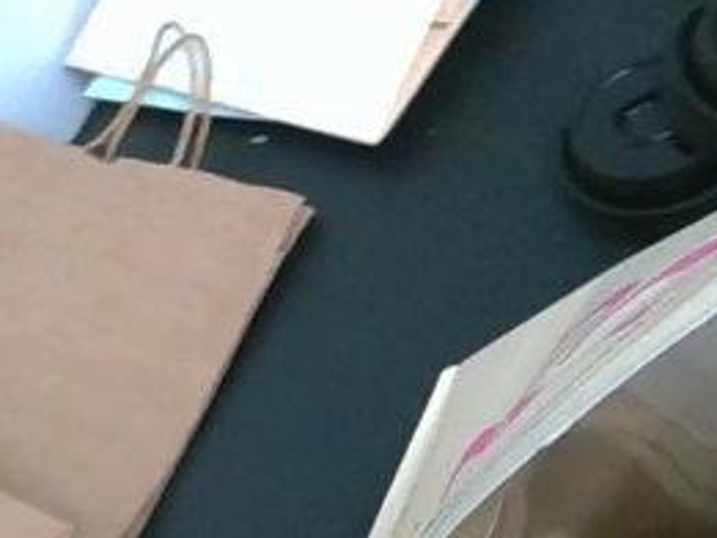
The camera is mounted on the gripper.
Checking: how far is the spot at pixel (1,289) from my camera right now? 59.8 cm.
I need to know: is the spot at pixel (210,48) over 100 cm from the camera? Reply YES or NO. NO.
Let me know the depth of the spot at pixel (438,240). 51.4 cm.
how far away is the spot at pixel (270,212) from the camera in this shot 55.3 cm.
